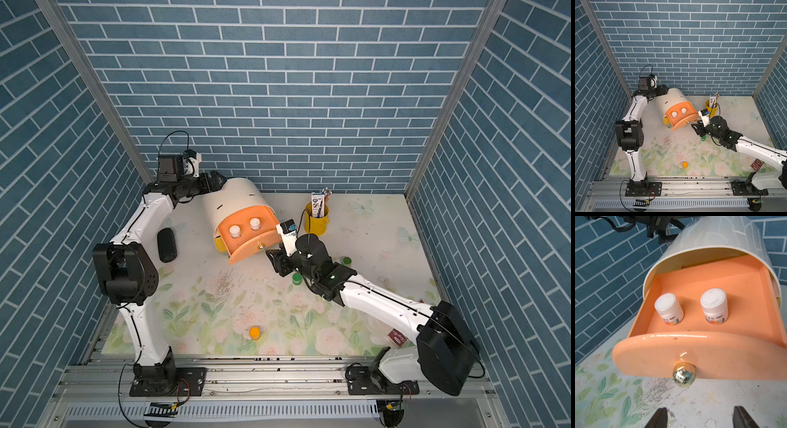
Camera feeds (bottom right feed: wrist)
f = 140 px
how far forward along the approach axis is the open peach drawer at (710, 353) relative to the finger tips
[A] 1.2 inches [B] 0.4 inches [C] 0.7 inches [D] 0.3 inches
A

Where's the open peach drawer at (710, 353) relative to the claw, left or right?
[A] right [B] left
A

